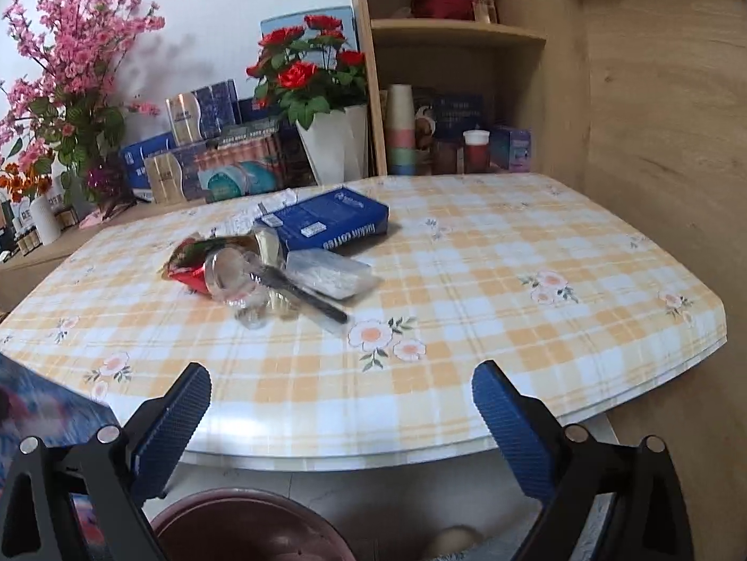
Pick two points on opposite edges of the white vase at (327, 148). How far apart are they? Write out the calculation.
True size ≈ 14.0 cm
Edge pixels: (306, 153), (366, 140)
Apparent size = sqrt((366 - 306)^2 + (153 - 140)^2) = 61 px
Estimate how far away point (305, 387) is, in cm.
23.9
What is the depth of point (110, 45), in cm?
66.6
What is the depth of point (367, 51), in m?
0.55
